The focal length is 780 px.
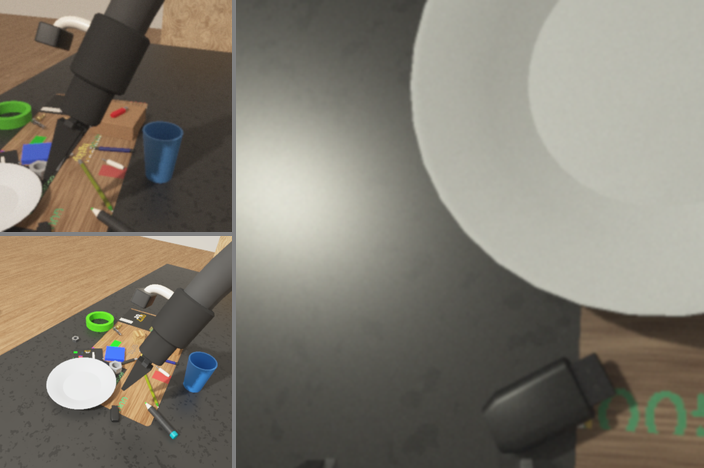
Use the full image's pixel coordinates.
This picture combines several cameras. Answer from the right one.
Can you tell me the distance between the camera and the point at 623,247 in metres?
0.239

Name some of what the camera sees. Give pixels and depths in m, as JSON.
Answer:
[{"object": "plate", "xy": [695, 59], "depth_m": 0.253}, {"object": "plug", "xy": [548, 403], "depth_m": 0.238}]

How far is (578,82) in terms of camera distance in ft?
0.870

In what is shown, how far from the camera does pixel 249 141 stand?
0.314m

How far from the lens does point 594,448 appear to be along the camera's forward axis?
0.787 feet

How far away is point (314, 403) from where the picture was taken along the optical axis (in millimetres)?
277

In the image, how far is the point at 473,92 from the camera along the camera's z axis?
10.57 inches
